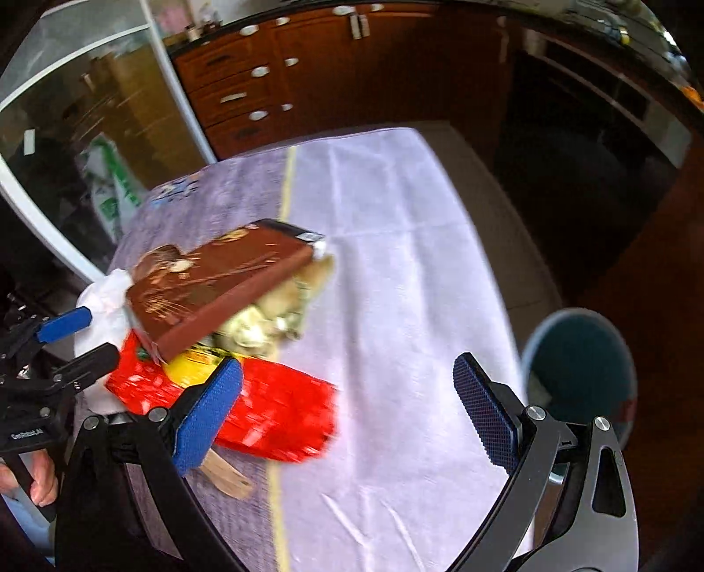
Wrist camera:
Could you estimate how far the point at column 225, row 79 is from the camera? roughly 87.4 centimetres
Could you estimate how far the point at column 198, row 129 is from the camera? roughly 103.6 centimetres
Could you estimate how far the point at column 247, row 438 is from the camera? roughly 16.8 centimetres
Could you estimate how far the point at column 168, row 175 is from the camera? roughly 86.7 centimetres
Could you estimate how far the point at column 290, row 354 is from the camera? roughly 23.9 centimetres
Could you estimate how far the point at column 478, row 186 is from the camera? roughly 95.2 centimetres
